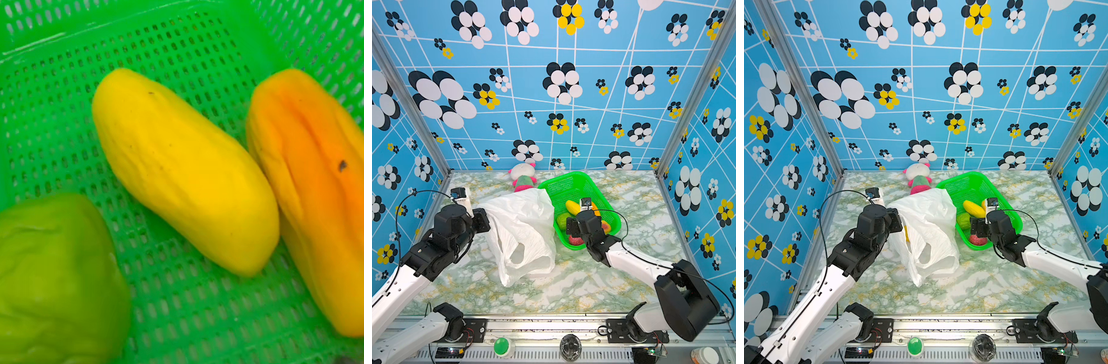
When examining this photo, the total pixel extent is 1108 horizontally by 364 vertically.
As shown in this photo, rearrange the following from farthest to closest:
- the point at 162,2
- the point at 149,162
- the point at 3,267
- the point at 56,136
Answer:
the point at 162,2, the point at 56,136, the point at 149,162, the point at 3,267

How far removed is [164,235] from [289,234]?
0.216 ft

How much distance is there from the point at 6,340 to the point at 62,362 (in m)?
0.024

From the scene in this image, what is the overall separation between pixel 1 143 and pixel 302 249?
19.0 centimetres

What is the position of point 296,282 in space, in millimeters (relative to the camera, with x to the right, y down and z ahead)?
(56, 46, 233)

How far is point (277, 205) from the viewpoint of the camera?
0.707 ft

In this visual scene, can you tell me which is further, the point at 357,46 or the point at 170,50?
the point at 170,50

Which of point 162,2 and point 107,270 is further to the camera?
point 162,2

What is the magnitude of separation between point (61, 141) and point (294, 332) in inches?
6.53

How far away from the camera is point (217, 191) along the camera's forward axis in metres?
0.200

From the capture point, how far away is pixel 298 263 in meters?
0.225

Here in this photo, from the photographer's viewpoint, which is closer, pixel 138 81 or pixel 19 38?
pixel 138 81

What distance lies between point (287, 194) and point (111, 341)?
0.329 feet

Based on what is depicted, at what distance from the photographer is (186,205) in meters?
0.204

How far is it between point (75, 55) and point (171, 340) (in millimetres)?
189

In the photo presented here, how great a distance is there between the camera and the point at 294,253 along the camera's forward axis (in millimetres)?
224

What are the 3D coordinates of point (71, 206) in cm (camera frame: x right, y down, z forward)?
(-4.7, 1.0, 18.0)

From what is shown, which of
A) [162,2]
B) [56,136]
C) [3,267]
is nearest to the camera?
[3,267]

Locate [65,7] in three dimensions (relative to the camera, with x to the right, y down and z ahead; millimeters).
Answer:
(-84, -119, 293)

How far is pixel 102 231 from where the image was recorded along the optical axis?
0.187 meters

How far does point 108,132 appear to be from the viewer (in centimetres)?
22.5

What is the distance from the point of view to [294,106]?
0.221 metres

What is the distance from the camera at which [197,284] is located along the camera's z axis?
23.4 centimetres
